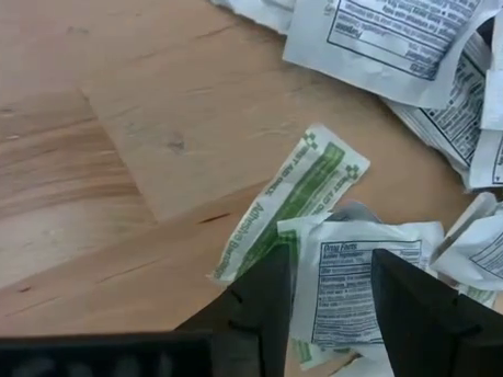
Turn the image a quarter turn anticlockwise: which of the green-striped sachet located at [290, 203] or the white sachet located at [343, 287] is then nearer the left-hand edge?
the green-striped sachet
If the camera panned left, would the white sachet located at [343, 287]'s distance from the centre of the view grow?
yes
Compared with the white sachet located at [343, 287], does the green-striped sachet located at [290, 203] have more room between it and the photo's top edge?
no
